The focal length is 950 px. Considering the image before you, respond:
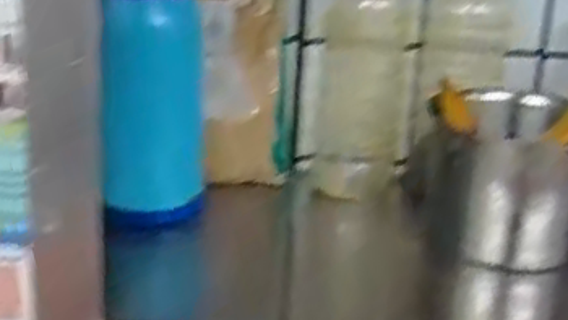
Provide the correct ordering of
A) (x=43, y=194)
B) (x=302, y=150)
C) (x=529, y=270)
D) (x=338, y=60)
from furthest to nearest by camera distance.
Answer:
(x=302, y=150)
(x=338, y=60)
(x=529, y=270)
(x=43, y=194)

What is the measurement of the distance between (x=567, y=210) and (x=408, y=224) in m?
0.13

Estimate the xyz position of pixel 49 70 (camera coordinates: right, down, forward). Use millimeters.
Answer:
(-125, -47, 507)

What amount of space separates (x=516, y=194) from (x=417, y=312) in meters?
0.14

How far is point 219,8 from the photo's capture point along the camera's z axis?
807mm

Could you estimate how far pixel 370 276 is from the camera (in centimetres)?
82.1

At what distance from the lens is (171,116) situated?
0.69 metres

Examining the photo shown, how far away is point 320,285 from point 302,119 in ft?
0.49

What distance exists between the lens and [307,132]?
2.755 feet

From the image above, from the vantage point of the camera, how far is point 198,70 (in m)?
0.71

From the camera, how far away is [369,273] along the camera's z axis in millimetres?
821

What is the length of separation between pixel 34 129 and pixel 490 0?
0.42m

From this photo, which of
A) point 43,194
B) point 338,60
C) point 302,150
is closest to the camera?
point 43,194

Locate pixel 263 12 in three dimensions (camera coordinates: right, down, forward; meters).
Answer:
(-0.017, -0.123, 0.799)

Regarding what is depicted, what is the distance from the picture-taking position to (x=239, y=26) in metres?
0.80

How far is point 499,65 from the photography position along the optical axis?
807 millimetres

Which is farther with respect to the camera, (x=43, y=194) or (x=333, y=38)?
(x=333, y=38)

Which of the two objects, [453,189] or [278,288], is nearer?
[453,189]

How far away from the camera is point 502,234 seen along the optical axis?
0.71 metres

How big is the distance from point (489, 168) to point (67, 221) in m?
0.32

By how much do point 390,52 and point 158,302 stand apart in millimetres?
269

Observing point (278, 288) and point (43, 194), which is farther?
point (278, 288)

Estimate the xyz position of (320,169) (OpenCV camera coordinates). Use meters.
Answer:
(0.031, 0.008, 0.804)
